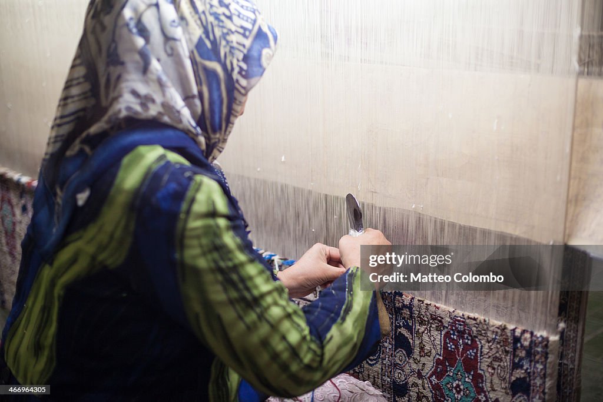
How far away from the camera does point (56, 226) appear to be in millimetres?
891

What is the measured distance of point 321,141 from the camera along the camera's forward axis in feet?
4.11

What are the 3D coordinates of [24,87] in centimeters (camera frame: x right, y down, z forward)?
(-104, -43, 210)

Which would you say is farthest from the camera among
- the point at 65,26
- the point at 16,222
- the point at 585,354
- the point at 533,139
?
the point at 16,222

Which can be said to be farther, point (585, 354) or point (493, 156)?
point (585, 354)

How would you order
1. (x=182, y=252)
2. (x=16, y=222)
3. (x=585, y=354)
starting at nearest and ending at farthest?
(x=182, y=252) → (x=585, y=354) → (x=16, y=222)

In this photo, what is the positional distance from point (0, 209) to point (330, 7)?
1.85m

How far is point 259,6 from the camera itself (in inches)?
50.6

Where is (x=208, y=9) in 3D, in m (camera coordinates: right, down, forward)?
(-0.14, -0.30, 0.86)

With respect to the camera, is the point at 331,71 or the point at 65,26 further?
the point at 65,26

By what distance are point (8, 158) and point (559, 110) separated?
2169 millimetres

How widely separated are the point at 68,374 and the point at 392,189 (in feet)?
2.26

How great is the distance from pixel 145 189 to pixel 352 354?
418mm

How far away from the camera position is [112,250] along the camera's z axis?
0.81 metres

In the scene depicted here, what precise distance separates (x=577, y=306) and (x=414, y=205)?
0.34 m

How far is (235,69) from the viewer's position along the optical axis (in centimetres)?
89

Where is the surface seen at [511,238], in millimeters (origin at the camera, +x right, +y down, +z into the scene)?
(372, 66, 986)

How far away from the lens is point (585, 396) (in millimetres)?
1282

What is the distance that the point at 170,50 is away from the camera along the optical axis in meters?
0.80

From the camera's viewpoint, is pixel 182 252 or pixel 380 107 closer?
pixel 182 252

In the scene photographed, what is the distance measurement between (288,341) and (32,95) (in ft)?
5.63

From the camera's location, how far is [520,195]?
956mm

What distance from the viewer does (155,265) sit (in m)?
0.78
